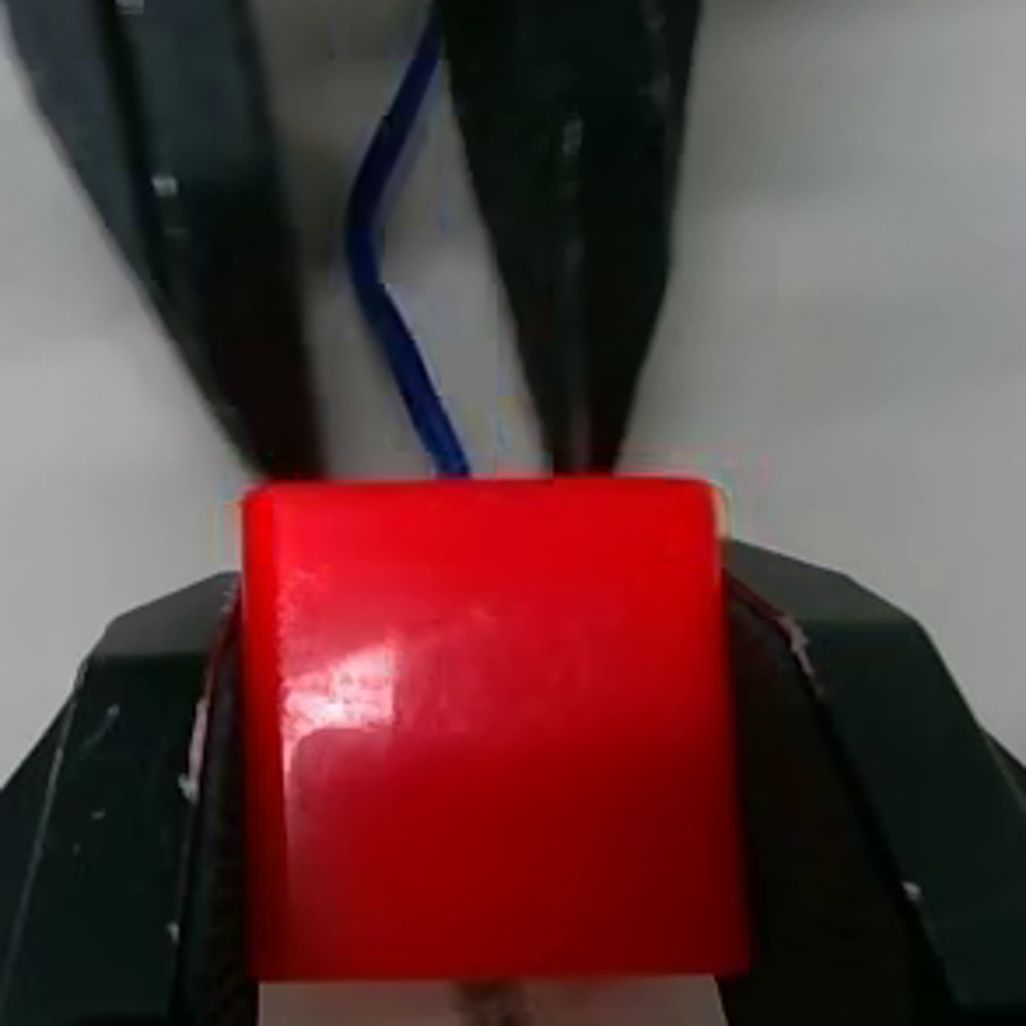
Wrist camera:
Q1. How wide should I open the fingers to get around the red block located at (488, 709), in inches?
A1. About 1.1 in across.

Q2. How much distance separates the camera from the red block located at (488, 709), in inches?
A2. Looks like 3.2 in.

